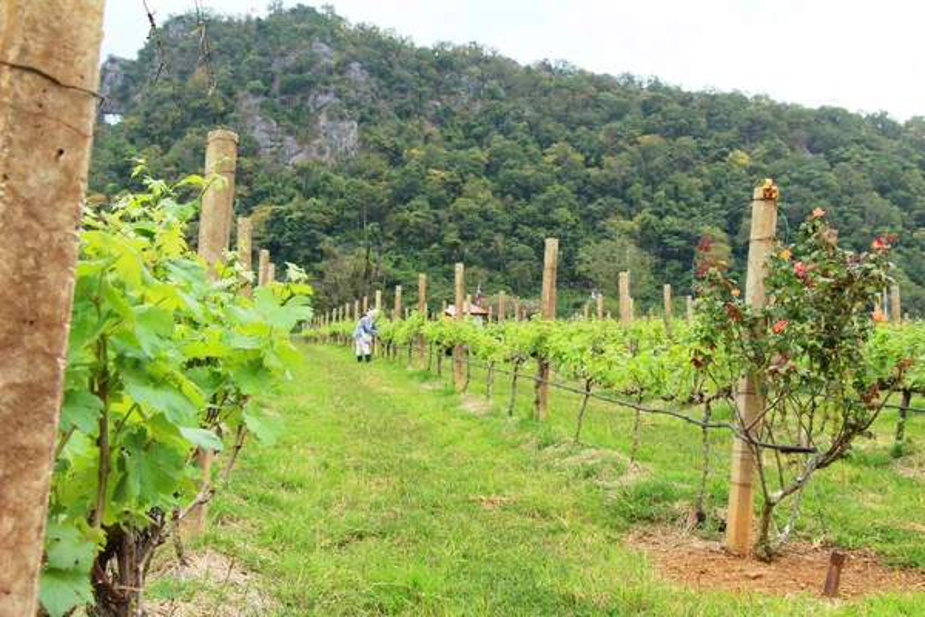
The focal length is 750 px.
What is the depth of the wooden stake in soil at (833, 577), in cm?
364.8
